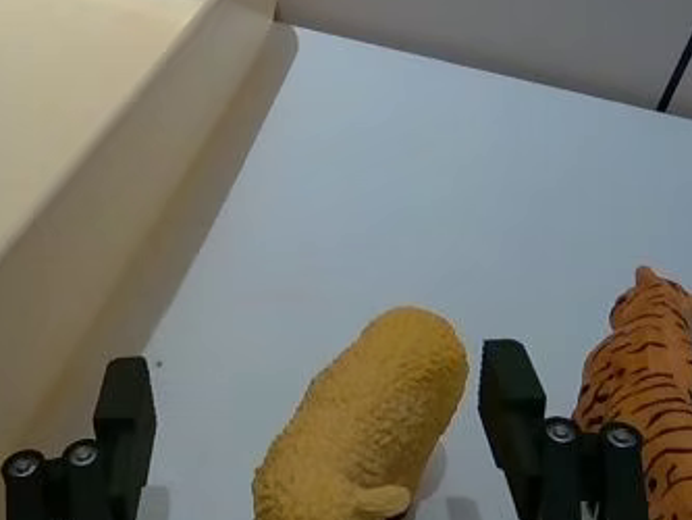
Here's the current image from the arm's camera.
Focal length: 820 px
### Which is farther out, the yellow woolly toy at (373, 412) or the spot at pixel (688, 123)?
the spot at pixel (688, 123)

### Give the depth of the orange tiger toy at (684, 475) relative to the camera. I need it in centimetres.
about 17.6 centimetres

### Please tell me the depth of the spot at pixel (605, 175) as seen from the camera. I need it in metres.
about 0.361 metres

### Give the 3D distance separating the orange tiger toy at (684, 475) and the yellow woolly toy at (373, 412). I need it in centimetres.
about 6.6 centimetres

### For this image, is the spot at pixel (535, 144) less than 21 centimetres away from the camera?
no

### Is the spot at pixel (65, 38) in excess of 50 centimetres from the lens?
no

